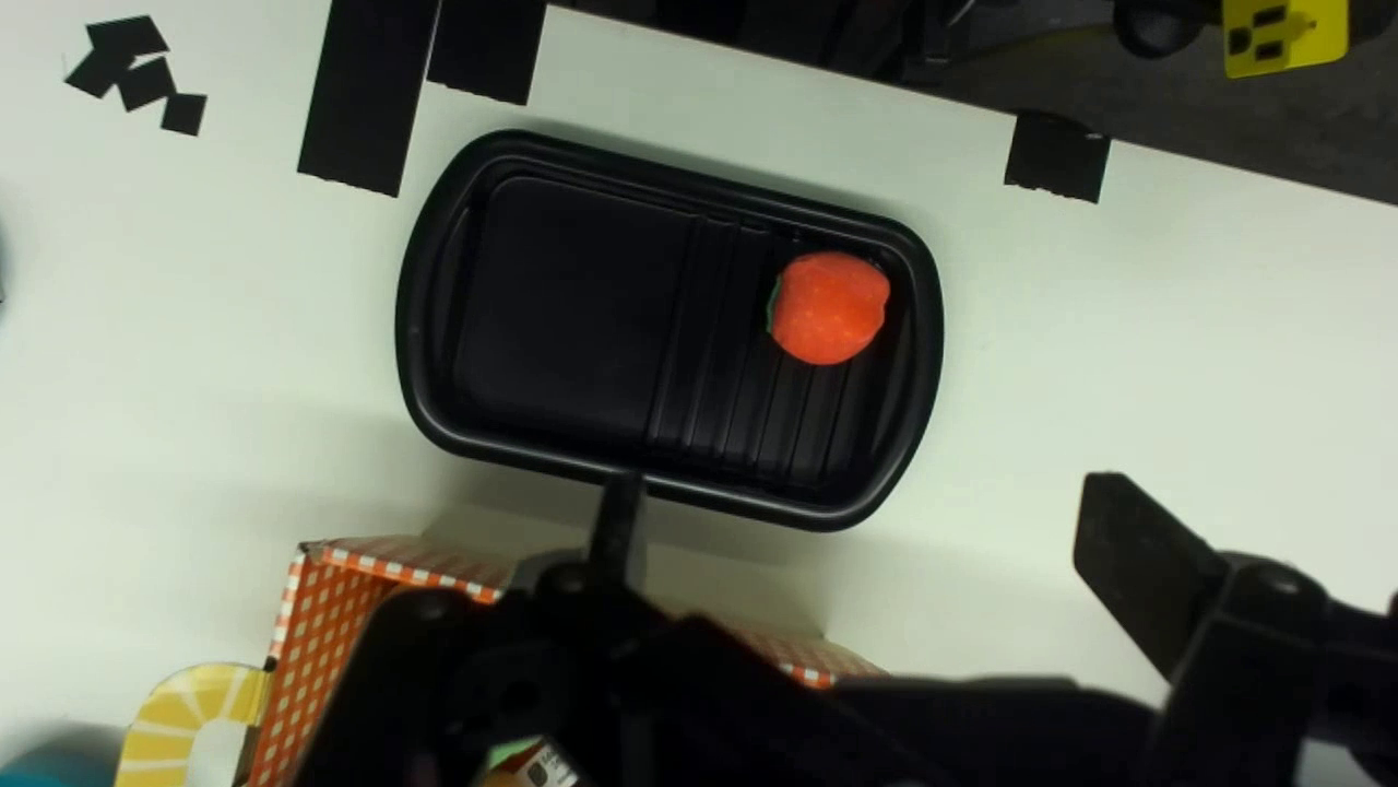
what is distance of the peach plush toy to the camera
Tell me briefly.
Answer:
Maybe 35.2 cm.
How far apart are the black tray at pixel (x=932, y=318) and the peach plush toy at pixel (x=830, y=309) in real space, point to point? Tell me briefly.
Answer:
Estimated: 6.0 cm.
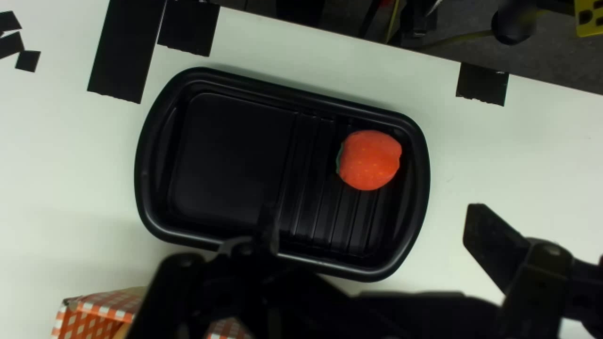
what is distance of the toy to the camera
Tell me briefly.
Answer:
Maybe 27.7 cm.
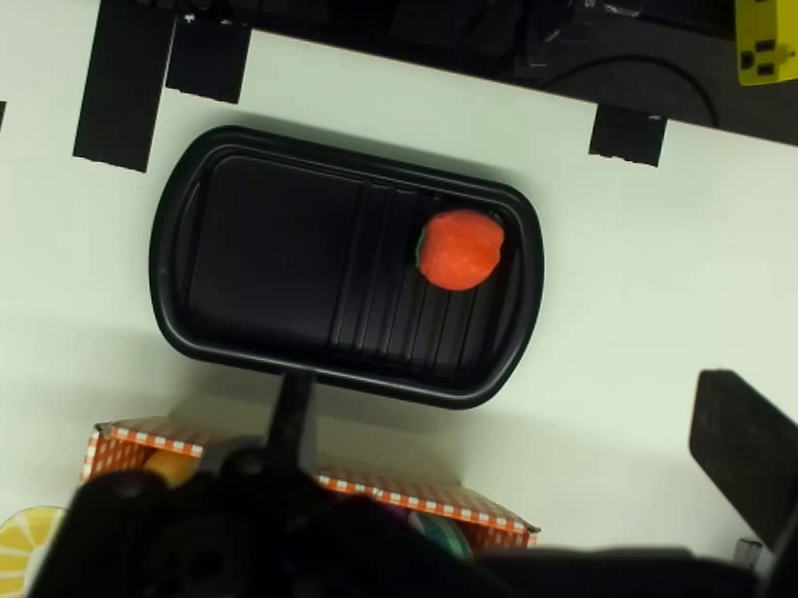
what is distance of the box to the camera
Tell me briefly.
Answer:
Maybe 39.8 cm.
